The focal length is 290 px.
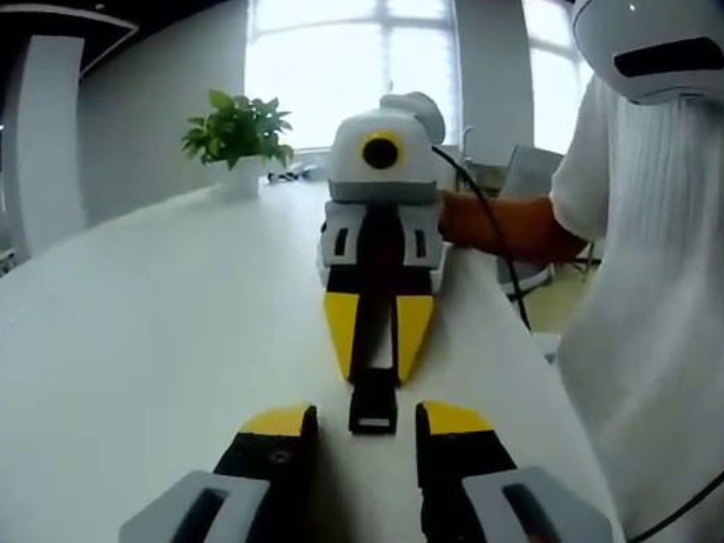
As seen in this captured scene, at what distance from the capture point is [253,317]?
199mm

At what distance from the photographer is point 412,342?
0.151 meters

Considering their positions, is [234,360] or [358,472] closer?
[358,472]

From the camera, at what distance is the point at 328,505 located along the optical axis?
0.269ft

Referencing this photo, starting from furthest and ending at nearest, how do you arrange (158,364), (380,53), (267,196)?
1. (380,53)
2. (267,196)
3. (158,364)

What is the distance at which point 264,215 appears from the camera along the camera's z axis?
516 millimetres

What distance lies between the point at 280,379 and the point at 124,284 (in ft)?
0.844

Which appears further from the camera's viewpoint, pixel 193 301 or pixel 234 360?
pixel 193 301

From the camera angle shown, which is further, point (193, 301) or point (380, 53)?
point (380, 53)

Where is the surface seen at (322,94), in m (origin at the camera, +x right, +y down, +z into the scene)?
(-0.312, -1.433, 2.037)

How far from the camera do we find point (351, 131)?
166mm

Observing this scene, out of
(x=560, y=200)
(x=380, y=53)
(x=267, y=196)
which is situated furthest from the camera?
(x=380, y=53)

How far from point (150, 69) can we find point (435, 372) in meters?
3.595

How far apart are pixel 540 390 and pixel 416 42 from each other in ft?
8.458

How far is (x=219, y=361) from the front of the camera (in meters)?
0.152

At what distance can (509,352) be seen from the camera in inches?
6.48

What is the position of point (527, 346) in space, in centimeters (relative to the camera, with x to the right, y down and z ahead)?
(11.1, 5.0, 16.7)

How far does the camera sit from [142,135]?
7.146 feet

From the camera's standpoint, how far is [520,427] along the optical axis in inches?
4.34

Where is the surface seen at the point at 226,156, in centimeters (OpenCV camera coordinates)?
(-38.4, -32.6, 71.7)

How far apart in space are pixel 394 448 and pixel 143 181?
3422mm

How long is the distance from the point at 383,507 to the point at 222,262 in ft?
0.939

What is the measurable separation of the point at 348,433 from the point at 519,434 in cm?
8.0
